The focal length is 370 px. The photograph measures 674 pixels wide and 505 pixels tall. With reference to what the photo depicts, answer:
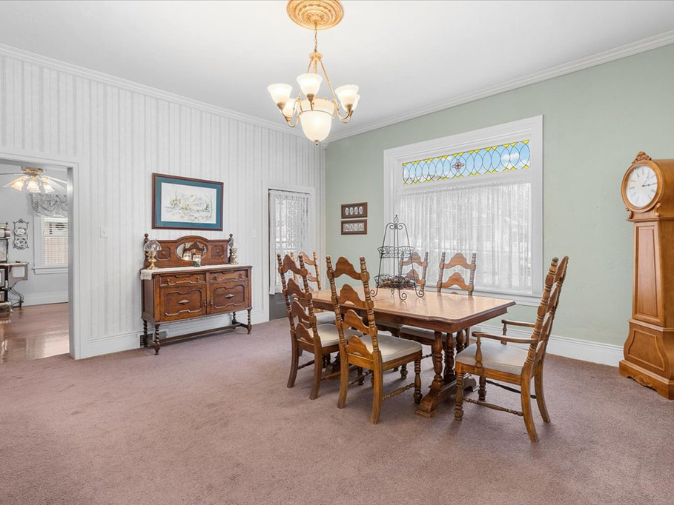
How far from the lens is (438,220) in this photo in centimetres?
497

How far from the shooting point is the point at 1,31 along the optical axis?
331 centimetres

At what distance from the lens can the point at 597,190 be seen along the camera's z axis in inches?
143

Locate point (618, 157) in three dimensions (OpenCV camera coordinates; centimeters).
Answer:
(271, -92, 351)

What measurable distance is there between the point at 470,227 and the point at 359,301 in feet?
9.07

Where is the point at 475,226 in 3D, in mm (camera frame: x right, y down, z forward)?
(1723, -325, 4576)

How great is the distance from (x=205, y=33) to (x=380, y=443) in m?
3.48

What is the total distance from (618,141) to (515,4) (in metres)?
1.73

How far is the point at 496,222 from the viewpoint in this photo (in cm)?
439

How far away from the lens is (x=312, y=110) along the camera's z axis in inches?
106

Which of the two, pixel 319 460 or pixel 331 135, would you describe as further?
pixel 331 135

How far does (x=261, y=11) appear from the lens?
292 cm

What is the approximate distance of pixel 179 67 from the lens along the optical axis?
3898 millimetres

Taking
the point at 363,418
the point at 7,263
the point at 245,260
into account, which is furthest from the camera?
the point at 7,263

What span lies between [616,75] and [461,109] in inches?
63.9

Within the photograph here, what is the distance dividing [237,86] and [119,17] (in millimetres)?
1454

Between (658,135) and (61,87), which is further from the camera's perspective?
(61,87)

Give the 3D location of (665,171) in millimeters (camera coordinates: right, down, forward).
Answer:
(2551, -629, 2819)

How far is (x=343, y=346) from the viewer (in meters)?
2.66

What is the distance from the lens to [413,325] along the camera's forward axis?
249cm

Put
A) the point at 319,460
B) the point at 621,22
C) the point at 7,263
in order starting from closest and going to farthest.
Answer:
the point at 319,460
the point at 621,22
the point at 7,263

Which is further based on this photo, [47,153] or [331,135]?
[331,135]

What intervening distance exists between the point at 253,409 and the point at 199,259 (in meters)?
2.64
